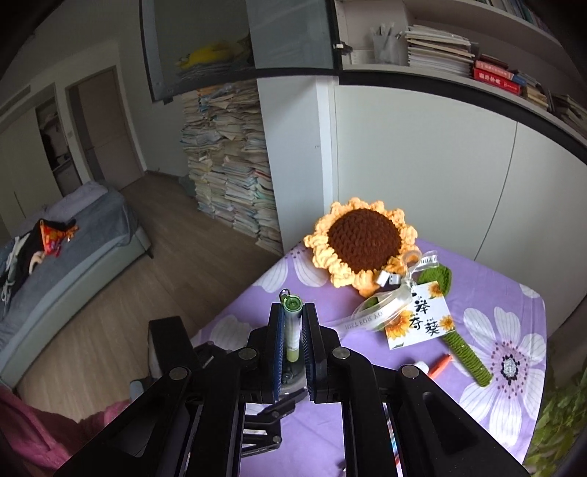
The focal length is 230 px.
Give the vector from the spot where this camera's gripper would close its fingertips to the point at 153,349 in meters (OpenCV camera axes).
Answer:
(-0.104, 0.037, 0.004)

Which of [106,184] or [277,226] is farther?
[106,184]

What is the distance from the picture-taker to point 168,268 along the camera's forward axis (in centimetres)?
122.0

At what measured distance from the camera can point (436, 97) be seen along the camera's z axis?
372 millimetres

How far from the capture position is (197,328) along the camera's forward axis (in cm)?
90.7

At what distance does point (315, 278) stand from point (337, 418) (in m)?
0.24

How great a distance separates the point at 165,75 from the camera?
9.07 inches

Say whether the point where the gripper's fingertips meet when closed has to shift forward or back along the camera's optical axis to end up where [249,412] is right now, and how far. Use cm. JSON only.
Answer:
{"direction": "forward", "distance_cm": 10.4}

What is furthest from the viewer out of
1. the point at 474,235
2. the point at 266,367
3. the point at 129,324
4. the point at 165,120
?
the point at 165,120

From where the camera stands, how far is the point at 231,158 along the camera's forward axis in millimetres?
1086

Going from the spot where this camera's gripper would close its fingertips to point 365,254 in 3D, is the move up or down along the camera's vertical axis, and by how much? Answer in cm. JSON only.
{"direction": "up", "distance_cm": 3.1}

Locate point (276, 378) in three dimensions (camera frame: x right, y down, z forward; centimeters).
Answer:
(-0.5, 4.4, 6.9)

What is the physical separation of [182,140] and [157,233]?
73.6 centimetres

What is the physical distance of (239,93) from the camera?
0.77 m

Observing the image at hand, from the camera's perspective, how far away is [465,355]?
0.740 ft

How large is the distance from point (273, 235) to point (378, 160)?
27.50 inches

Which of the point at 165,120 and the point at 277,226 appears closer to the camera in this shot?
the point at 277,226

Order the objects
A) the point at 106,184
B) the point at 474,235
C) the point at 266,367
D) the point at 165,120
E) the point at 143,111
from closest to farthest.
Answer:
the point at 266,367 → the point at 474,235 → the point at 106,184 → the point at 165,120 → the point at 143,111

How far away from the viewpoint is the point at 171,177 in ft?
8.13

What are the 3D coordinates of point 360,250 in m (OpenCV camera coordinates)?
(0.110, -0.002, 0.351)

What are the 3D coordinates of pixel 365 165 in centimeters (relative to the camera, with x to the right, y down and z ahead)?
(22.7, -26.4, 63.6)

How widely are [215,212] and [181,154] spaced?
1.11m

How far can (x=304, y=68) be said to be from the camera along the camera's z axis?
0.40 m

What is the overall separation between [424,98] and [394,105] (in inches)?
3.47

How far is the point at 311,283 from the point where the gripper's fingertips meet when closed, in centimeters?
26.7

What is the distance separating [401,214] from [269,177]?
2.359 ft

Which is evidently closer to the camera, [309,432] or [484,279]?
[309,432]
